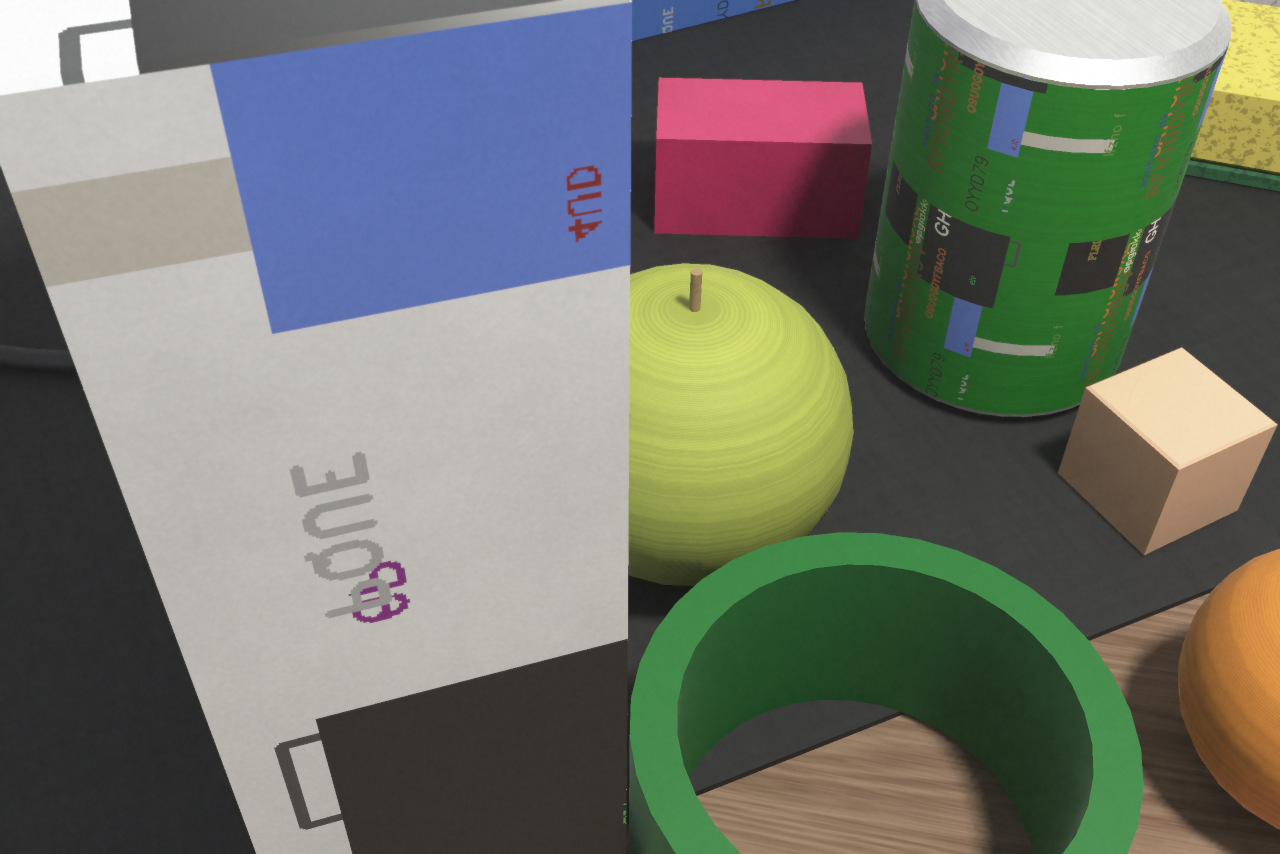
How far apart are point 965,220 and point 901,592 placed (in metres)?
0.10

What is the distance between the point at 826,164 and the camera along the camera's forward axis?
42.1cm

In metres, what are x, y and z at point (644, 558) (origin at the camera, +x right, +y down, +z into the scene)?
(0.001, 0.029, 0.307)

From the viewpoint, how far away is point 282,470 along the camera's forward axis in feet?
0.52

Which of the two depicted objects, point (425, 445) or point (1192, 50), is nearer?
point (425, 445)

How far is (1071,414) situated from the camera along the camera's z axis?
0.38 meters

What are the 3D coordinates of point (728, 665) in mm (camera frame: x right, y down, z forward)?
(19, 50, 288)

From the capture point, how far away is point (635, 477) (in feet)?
0.96

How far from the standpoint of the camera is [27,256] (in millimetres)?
429

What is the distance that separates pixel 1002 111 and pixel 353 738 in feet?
0.68

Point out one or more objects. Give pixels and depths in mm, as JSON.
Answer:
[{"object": "block", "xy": [761, 158], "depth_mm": 420}]

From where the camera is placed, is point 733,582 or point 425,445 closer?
point 425,445

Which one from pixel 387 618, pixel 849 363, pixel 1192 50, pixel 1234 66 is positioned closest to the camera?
pixel 387 618

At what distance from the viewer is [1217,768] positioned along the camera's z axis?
28.2 cm

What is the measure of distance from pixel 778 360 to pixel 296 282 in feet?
0.56

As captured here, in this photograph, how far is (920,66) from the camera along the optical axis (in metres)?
0.33

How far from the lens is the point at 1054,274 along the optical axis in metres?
0.34

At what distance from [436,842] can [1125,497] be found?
202mm
